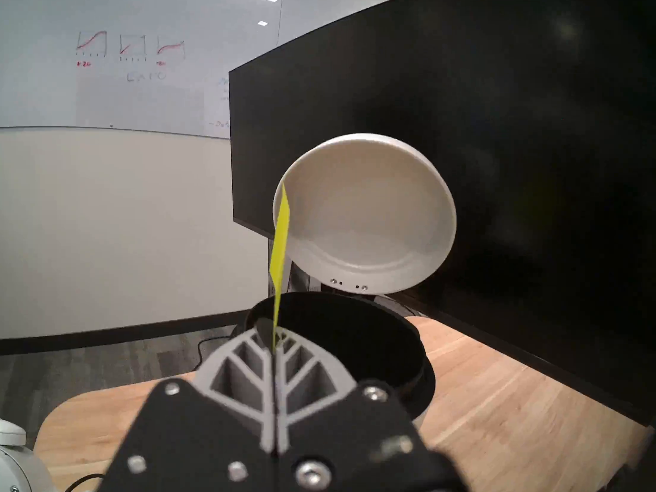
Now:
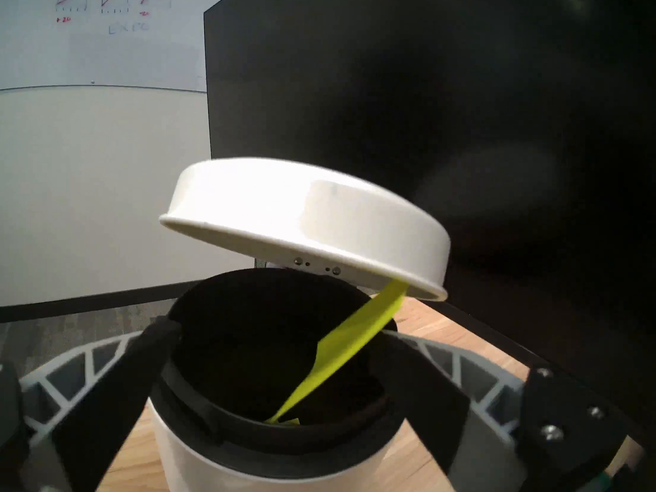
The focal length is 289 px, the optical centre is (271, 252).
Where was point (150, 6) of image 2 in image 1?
[167, 57]
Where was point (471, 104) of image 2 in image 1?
[465, 160]
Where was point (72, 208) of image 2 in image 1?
[85, 244]
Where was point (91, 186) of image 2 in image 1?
[105, 223]
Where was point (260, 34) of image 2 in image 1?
[285, 97]
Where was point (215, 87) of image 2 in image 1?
[239, 138]
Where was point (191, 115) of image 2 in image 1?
[202, 159]
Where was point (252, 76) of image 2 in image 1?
[277, 131]
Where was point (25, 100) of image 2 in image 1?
[45, 138]
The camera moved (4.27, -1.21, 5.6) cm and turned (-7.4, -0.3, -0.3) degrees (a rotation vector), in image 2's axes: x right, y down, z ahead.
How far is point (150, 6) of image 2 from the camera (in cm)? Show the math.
Same point in image 1: (167, 57)
Lens distortion: too large to triangulate
Depth by eye ≈ 115.8 cm
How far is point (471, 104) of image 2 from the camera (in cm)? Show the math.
Same point in image 1: (465, 160)
Lens distortion: too large to triangulate
Depth by eye ≈ 18.9 cm
